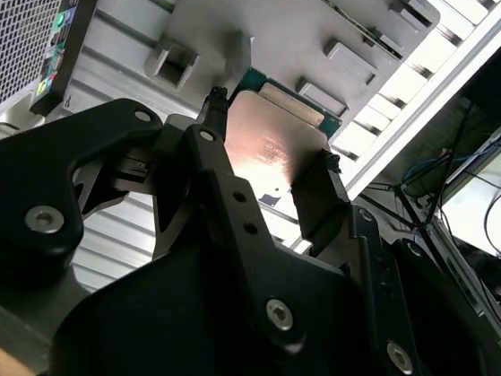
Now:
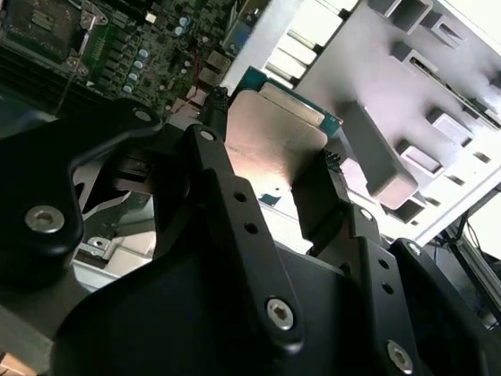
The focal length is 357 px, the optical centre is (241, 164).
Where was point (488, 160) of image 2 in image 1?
[403, 104]
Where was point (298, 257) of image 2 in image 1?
on the gripper
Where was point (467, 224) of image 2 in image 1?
[440, 210]
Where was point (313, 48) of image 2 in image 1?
out of view
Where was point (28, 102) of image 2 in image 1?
out of view
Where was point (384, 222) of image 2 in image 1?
hidden
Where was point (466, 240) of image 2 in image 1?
[437, 225]
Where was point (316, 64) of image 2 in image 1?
out of view
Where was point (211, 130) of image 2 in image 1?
on the gripper
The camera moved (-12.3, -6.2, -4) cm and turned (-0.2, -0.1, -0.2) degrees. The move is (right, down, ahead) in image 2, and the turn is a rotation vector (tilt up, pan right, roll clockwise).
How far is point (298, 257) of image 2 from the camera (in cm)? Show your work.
In image 1: it moves with the camera, so can't triangulate
Estimated depth ≈ 8.7 cm
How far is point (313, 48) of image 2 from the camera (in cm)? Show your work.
In image 1: out of view, so can't triangulate
Estimated depth ≈ 36.0 cm
